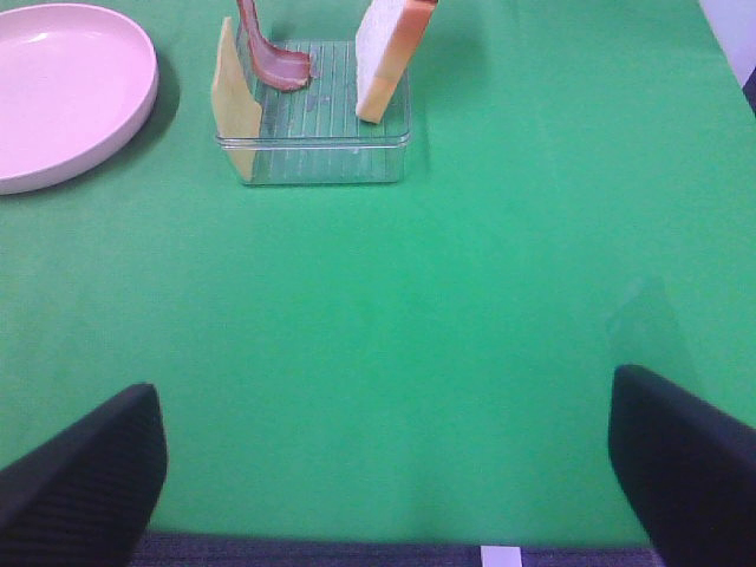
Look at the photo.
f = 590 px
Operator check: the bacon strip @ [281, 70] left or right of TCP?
left
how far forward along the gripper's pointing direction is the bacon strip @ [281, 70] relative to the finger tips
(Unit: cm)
42.5 cm
